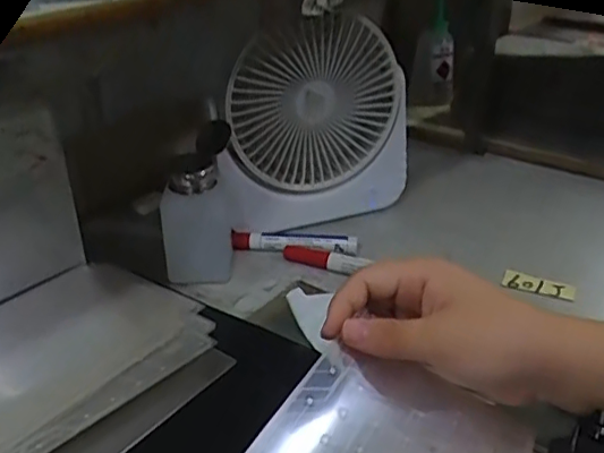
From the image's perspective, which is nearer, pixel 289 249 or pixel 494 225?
pixel 289 249

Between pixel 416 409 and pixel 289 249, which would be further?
pixel 289 249

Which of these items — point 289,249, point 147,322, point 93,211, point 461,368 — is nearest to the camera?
point 461,368

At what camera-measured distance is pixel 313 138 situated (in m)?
0.604

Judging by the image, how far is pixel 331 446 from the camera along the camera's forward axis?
34.6 cm

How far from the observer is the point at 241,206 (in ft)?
2.036

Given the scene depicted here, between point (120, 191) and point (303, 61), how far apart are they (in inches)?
10.65

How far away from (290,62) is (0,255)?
0.280 meters

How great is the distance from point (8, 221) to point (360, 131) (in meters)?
0.321

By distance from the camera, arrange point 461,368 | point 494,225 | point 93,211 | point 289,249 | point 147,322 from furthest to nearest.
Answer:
point 494,225 > point 93,211 > point 289,249 > point 147,322 > point 461,368

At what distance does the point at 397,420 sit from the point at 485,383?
0.054 meters

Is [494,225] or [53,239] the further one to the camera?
[494,225]

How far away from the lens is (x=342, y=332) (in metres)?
0.368

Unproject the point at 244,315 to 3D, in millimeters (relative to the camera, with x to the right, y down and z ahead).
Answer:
(-46, 71, 514)

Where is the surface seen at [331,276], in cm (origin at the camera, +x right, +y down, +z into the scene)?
(2.5, 4.3, 55.8)

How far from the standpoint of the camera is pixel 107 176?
0.705 meters

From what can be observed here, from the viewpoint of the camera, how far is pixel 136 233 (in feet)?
2.080

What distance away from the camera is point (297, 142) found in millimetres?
609

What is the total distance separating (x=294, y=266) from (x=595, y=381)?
0.284 metres

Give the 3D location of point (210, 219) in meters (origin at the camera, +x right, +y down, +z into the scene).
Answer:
(-0.077, -0.006, 0.546)

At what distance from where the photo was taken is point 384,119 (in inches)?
24.42

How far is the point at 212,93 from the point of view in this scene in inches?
22.45

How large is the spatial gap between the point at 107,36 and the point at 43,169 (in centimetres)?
21.6
